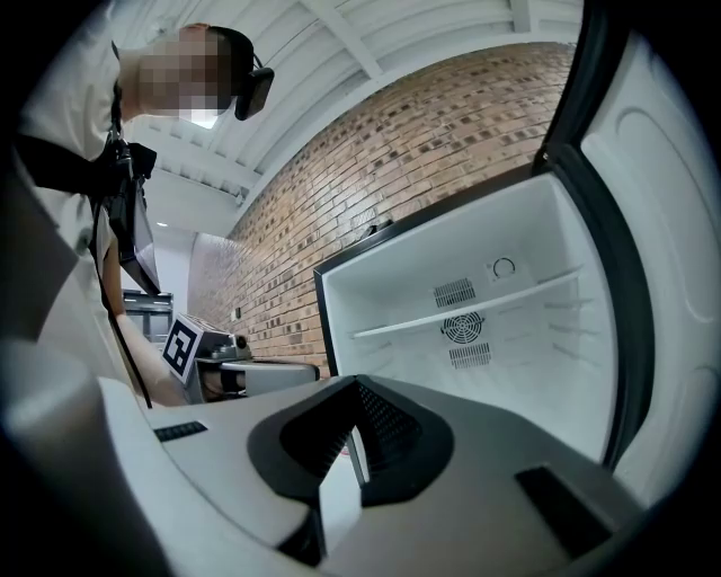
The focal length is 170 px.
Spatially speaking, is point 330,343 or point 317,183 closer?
point 330,343

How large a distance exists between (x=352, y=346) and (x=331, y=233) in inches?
23.90

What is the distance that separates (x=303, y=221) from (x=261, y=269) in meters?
0.504

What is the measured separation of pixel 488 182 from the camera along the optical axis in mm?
156

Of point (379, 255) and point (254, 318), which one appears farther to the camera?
point (254, 318)

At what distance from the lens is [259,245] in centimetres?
118.8

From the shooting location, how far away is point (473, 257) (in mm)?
314

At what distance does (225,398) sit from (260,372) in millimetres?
62

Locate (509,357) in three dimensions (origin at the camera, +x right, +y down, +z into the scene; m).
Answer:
(0.315, 0.147, 0.266)

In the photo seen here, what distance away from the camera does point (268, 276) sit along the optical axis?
1.059m

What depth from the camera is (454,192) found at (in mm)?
492

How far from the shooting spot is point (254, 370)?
144 millimetres

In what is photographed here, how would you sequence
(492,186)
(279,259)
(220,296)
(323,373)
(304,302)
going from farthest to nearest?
(220,296), (279,259), (304,302), (323,373), (492,186)

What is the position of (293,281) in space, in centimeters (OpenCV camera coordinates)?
(-35.5, -3.1, 90.5)

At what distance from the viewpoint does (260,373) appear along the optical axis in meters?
0.145

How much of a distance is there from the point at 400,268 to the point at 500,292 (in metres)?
0.226

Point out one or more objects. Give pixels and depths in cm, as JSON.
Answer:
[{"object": "fridge", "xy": [483, 339], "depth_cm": 30.4}]

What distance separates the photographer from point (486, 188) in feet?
0.521
